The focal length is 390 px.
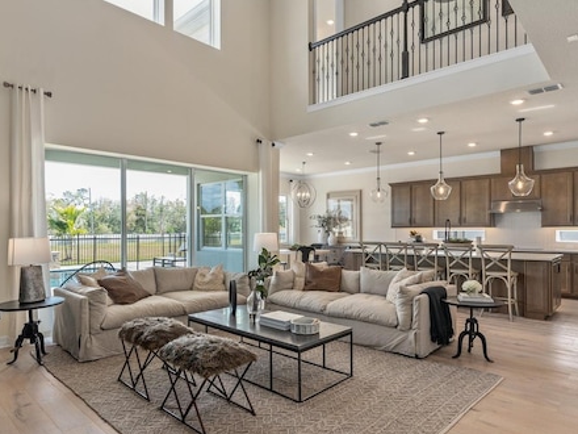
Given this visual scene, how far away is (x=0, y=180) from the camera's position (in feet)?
14.1

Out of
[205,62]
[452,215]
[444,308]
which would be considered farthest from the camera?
[452,215]

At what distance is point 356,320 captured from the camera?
14.2ft

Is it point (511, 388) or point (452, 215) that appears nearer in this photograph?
point (511, 388)

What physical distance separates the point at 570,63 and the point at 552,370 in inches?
116

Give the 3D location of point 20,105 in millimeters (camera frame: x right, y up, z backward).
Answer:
(-2945, 1213, -4351)

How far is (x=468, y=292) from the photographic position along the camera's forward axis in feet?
13.4

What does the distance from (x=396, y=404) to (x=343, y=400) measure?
0.39 meters

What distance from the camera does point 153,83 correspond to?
5579 mm

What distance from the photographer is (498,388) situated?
10.5 ft

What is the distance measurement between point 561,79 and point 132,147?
518 centimetres

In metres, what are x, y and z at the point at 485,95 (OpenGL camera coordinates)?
(2.30, 1.42, -4.60)

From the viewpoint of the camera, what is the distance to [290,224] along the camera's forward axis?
1127cm

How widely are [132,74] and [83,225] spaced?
6.98ft

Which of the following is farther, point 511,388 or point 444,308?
point 444,308

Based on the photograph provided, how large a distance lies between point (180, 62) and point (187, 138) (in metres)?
1.12

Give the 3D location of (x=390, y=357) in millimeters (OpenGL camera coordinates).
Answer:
(1041, -1432, -3953)

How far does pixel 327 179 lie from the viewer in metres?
11.0

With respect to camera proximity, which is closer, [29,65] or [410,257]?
[29,65]

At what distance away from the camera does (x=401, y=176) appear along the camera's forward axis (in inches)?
375

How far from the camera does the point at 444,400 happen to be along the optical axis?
9.71 feet

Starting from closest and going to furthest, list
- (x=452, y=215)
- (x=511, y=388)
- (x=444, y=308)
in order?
(x=511, y=388), (x=444, y=308), (x=452, y=215)

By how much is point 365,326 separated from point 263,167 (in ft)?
11.9
